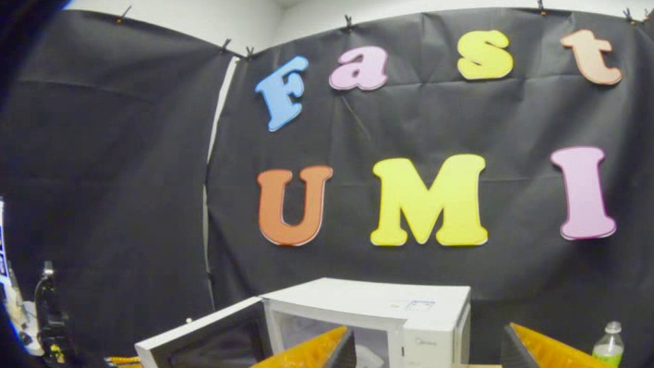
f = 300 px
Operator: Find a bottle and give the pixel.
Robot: x=609, y=345
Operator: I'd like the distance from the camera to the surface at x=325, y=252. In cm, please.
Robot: 94.1
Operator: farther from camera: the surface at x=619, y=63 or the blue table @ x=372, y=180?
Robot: Not in this picture.
